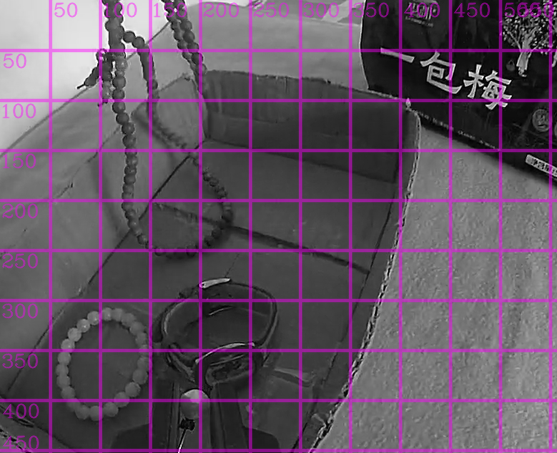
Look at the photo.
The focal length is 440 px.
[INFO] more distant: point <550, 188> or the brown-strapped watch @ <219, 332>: point <550, 188>
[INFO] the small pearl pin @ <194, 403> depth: 12.2 cm
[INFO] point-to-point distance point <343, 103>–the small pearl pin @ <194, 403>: 22.0 cm
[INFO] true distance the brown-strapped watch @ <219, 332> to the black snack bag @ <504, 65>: 28.2 cm
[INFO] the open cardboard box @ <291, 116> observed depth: 30.4 cm
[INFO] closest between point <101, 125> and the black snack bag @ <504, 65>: the black snack bag @ <504, 65>
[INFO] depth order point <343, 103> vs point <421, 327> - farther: point <343, 103>
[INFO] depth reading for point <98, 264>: 25.8 cm
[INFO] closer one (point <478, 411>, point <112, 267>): point <478, 411>
